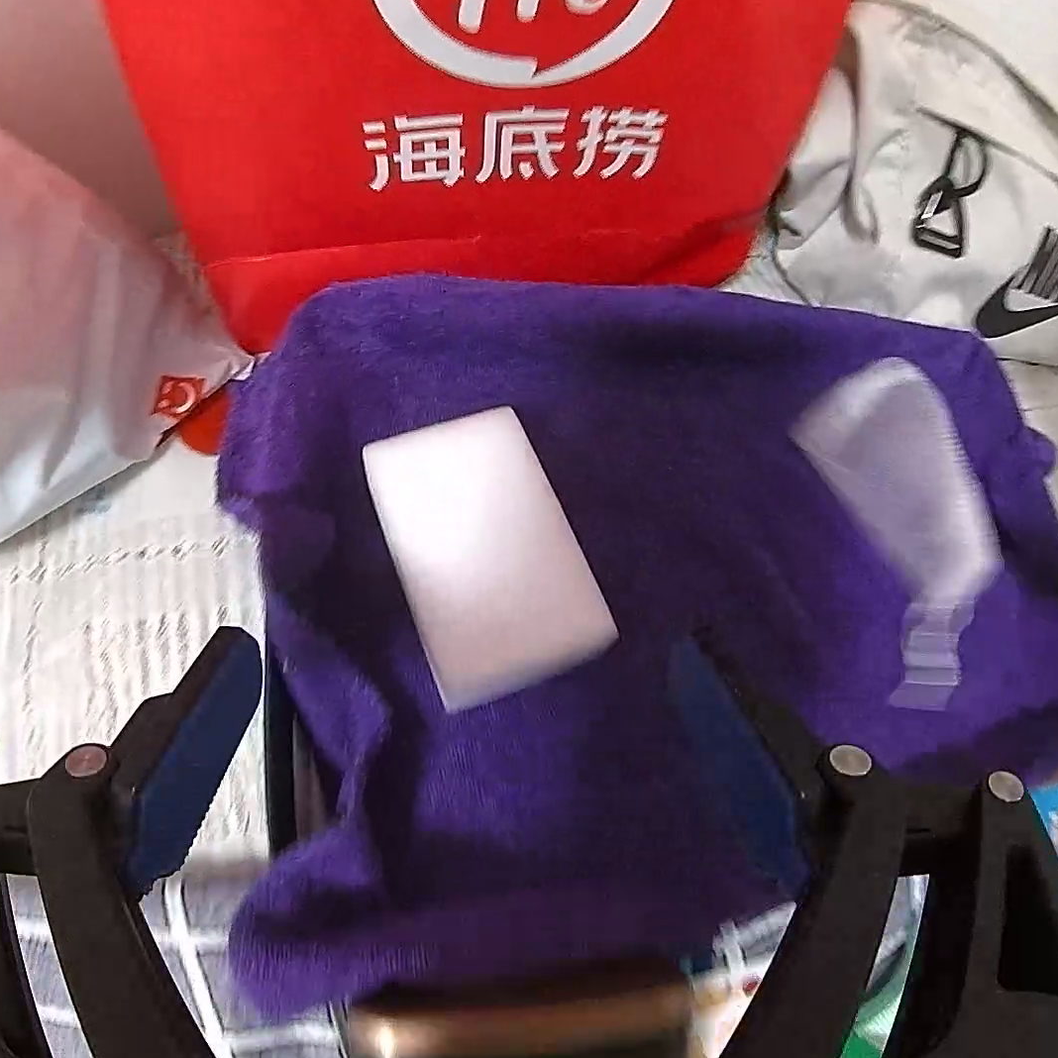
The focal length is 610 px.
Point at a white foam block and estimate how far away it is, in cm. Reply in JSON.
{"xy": [502, 591], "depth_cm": 16.3}
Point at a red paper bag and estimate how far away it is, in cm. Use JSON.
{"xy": [535, 33], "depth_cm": 13.5}
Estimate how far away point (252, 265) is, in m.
0.200
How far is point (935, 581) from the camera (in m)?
0.192
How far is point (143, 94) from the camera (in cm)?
13.0
